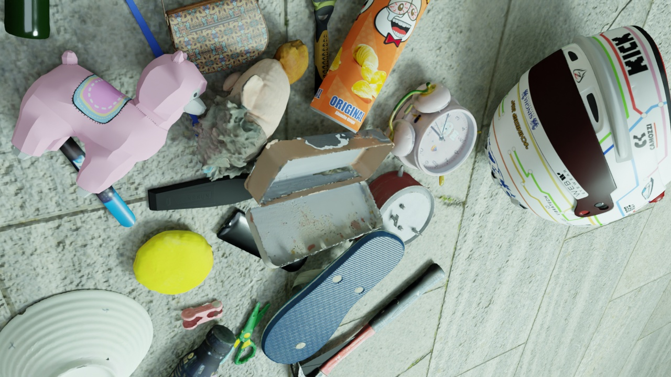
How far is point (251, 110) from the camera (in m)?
0.464
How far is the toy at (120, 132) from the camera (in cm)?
43.6
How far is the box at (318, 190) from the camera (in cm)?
56.8
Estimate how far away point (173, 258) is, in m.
0.564
